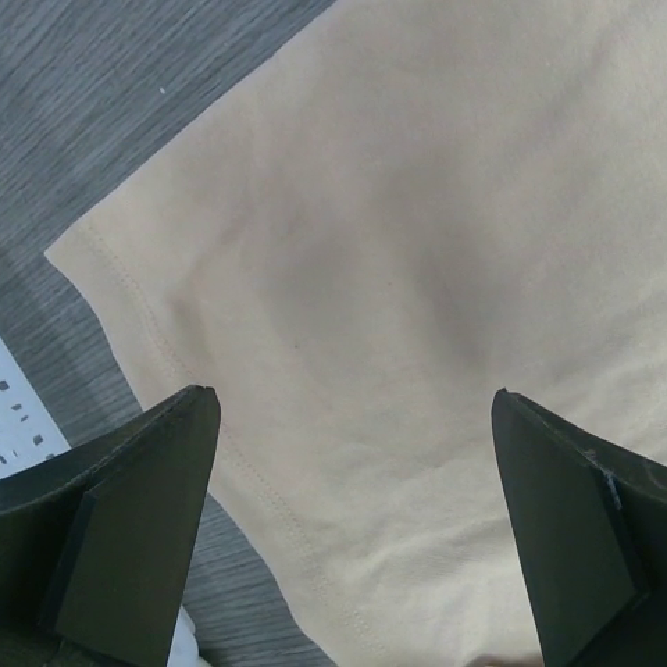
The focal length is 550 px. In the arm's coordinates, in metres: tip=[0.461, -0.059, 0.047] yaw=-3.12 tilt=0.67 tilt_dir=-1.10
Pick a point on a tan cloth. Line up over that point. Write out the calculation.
Tan cloth: at (453, 202)
Where the gripper would land: (385, 368)
Gap right in the picture ≈ 0.020 m
Gap up in the picture ≈ 0.053 m
Picture right, in the arm's axes = (cos(yaw), sin(yaw)) = (cos(-3.12), sin(-3.12)) = (-1.000, -0.022)
Picture up, in the arm's axes = (-sin(yaw), cos(yaw)) = (0.022, -1.000)
Move = gap right × picture right + gap up × picture up = 0.020 × (-1.000, -0.022) + 0.053 × (0.022, -1.000) = (-0.019, -0.053) m
New position = tip + move = (0.461, -0.059) + (-0.019, -0.053) = (0.442, -0.112) m
Distance to move = √((-0.019)² + (-0.053)²) = 0.056 m
Already lined up (within 0.02 m)? 0.056 ≥ 0.02, so no
